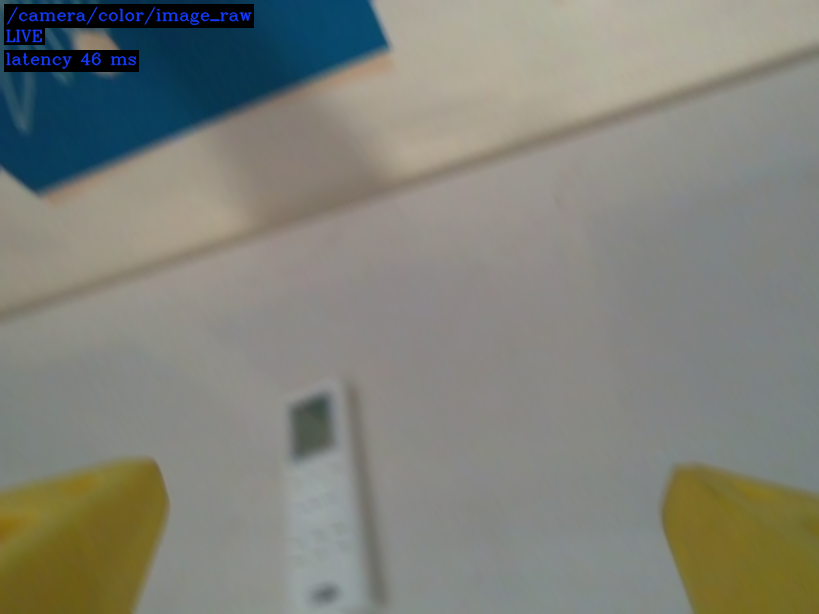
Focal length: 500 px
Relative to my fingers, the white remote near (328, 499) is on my left.
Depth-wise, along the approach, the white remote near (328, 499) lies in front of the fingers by 17.2 cm.
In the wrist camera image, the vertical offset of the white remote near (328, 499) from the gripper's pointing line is 19.3 cm down.
